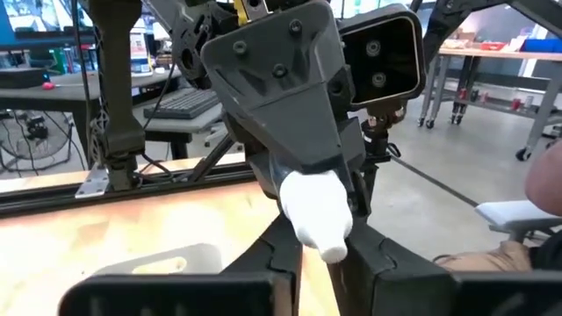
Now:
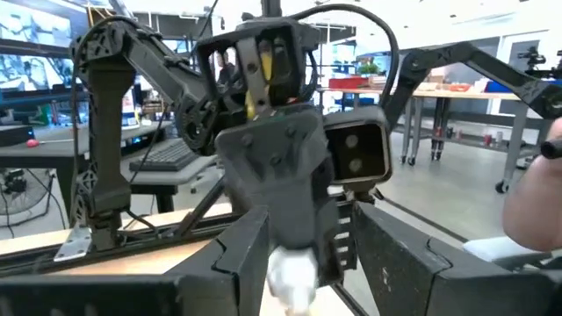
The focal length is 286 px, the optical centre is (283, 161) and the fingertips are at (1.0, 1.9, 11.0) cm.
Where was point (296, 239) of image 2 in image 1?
[315, 157]
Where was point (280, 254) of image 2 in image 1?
[295, 176]
